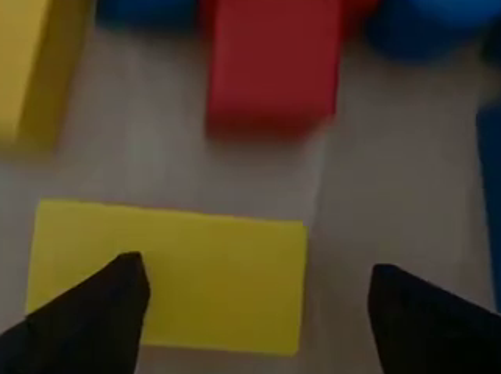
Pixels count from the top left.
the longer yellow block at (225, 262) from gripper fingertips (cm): 0.8
